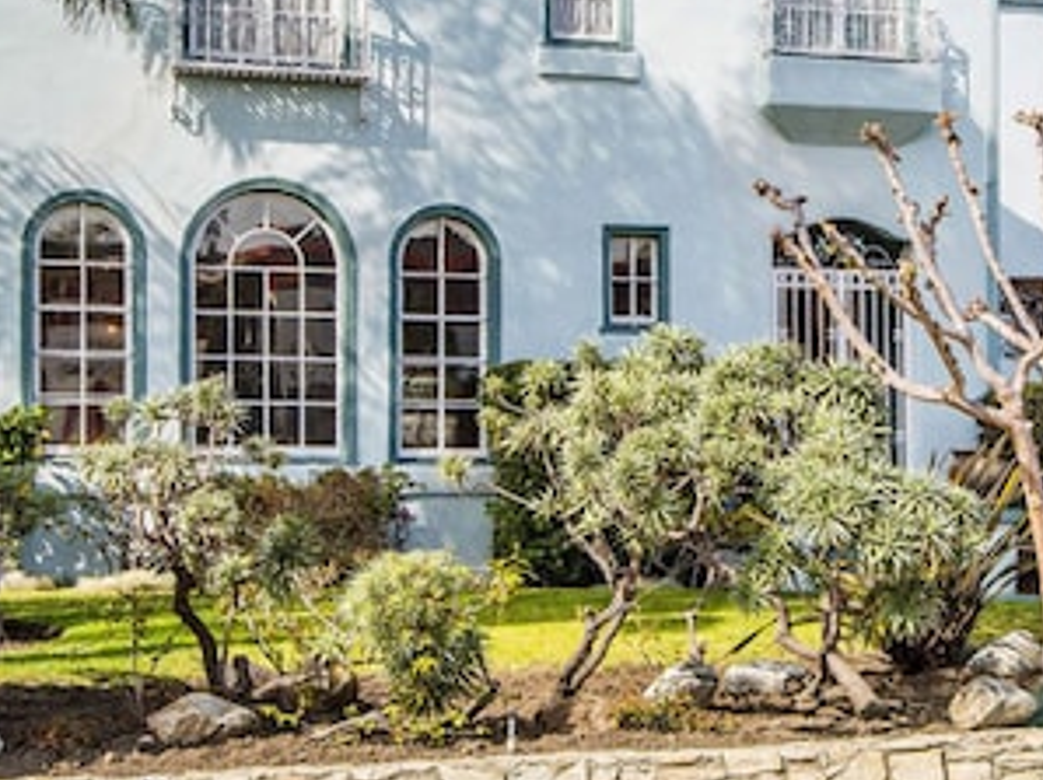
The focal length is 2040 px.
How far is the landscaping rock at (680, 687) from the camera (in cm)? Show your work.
Endpoints: (648, 685), (717, 686)
True size ≈ 36.0 cm
Apparent size = √((717 - 648)² + (686 - 685)²) = 69 px
Distance from the camera = focal length · true size / apparent size = 2040 · 36.0 / 69 = 1064.3 cm
